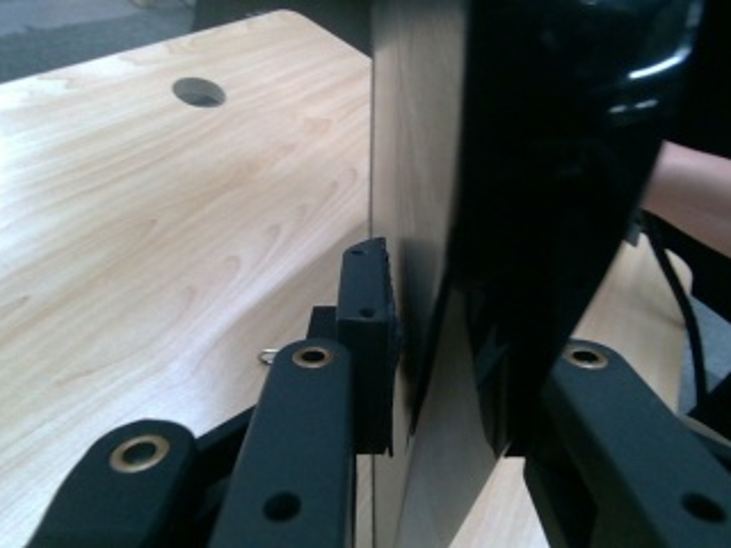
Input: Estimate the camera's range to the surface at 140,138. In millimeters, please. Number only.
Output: 410
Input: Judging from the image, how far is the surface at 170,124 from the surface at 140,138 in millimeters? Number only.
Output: 33
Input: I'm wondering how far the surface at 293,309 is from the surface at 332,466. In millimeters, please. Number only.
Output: 299
